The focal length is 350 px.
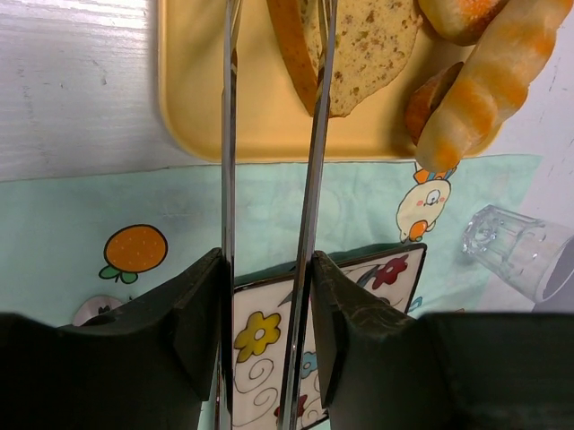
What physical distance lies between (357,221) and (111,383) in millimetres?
260

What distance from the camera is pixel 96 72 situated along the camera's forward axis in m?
0.160

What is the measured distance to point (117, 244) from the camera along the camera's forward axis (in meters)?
0.200

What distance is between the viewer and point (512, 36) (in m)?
0.206

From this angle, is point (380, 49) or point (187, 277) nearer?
point (187, 277)

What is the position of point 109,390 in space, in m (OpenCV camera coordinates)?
(-0.026, 0.026, 0.053)

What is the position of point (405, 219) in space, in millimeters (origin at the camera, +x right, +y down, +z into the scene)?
(118, 1, 329)

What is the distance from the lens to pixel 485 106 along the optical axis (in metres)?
0.217

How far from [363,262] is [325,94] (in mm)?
186

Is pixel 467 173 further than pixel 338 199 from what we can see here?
Yes

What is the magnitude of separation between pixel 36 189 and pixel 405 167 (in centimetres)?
26.1

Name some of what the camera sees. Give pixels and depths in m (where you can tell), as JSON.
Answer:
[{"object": "striped croissant", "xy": [485, 89], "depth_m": 0.215}, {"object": "clear glass", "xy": [510, 250]}]

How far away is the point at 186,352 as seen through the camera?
0.082m

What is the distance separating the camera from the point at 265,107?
0.681 feet

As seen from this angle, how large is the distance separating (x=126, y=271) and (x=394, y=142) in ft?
0.697

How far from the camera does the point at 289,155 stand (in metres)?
0.227

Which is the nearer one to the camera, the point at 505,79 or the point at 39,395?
the point at 39,395

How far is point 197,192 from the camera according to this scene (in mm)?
211
